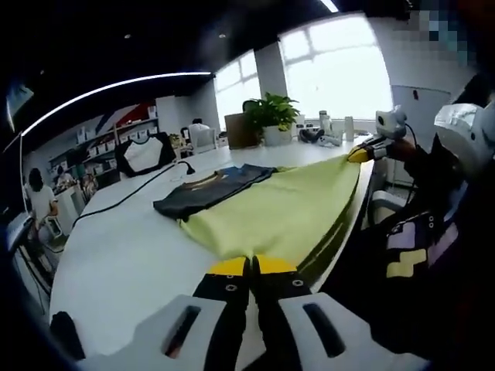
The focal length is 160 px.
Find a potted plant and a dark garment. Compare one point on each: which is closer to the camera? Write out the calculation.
Potted plant: pixel (272, 115), depth ≈ 99.1 cm
Dark garment: pixel (189, 199), depth ≈ 35.1 cm
Compare the depths: 35.1 < 99.1
Closer to the camera: dark garment
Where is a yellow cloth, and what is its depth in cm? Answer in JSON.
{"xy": [279, 218], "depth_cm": 24.2}
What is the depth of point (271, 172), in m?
0.446
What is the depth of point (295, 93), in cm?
244.7
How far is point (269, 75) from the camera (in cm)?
259.0
